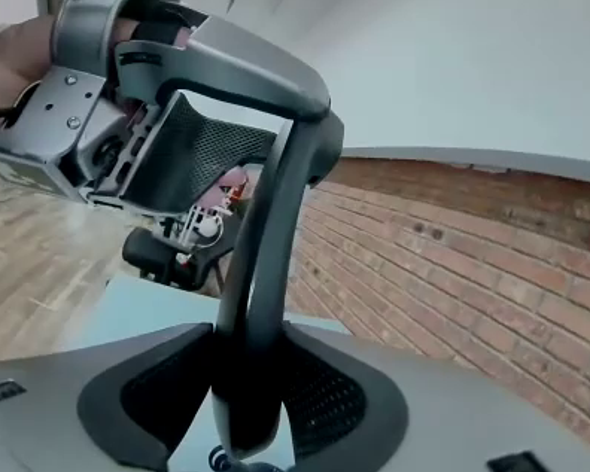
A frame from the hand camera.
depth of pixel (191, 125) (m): 0.115
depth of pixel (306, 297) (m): 1.091
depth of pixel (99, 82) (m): 0.058
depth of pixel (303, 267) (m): 1.193
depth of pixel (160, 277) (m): 1.118
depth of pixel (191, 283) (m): 1.319
